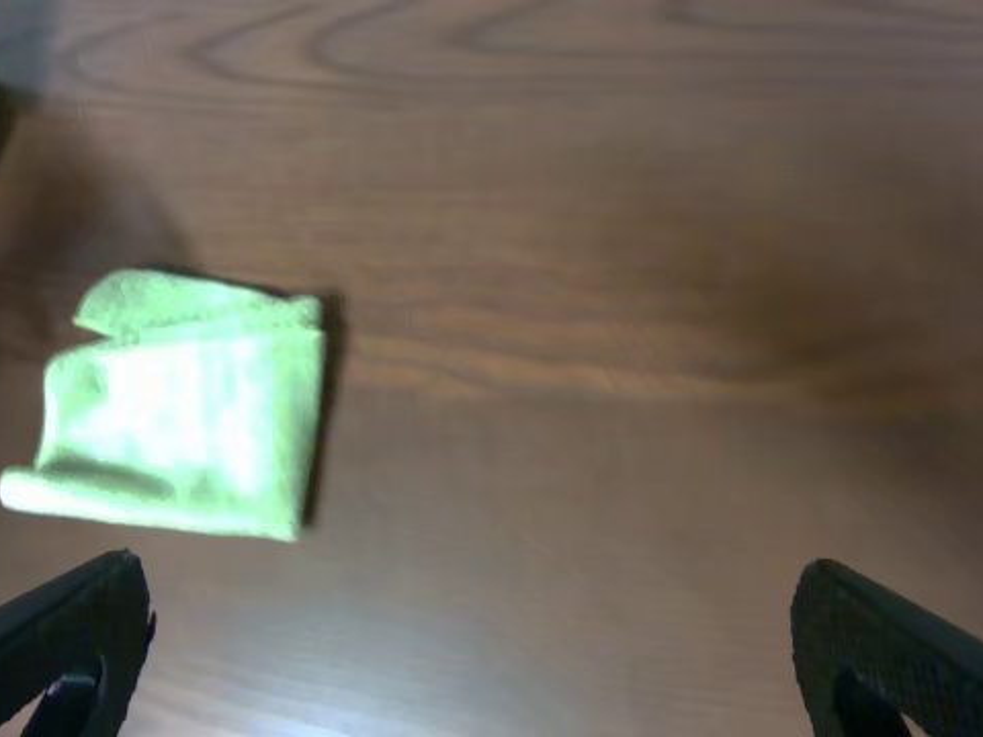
**Tell me the sideways offset of the light-green cloth at (x=175, y=451) relative to the end effector.**
I'd say 6.1in to the left.

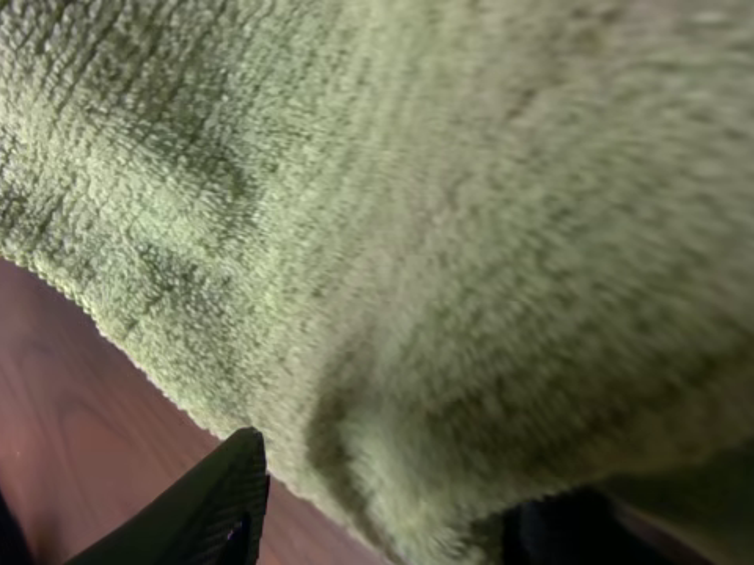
**Tell me the sideways offset of the green cloth at (x=464, y=236) relative to the end effector.**
I'd say 0.6in to the right.

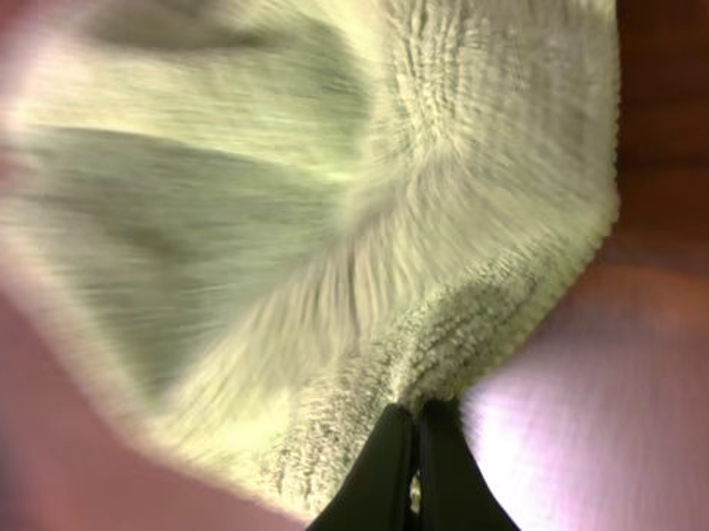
**Tell me the sideways offset of the light-green cloth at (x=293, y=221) relative to the end effector.**
I'd say 1.7in to the left.

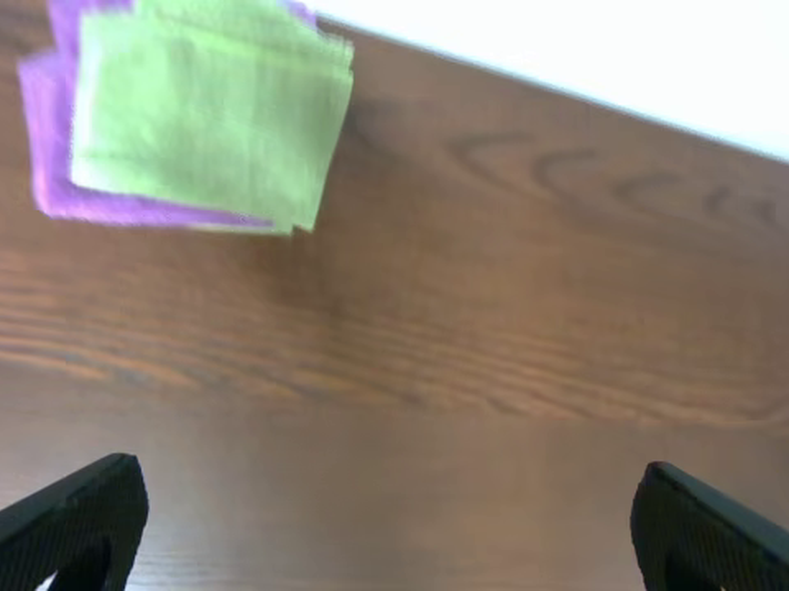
**Tell me the sideways offset of the purple cloth at (x=69, y=202) relative to the end effector.**
I'd say 7.9in to the left.

